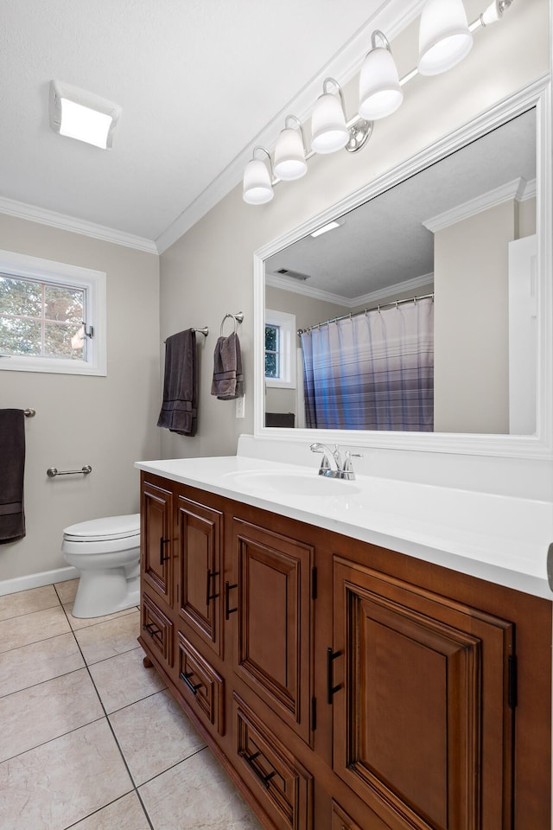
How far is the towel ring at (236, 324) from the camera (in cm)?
204.5
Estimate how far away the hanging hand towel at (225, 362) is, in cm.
198.7
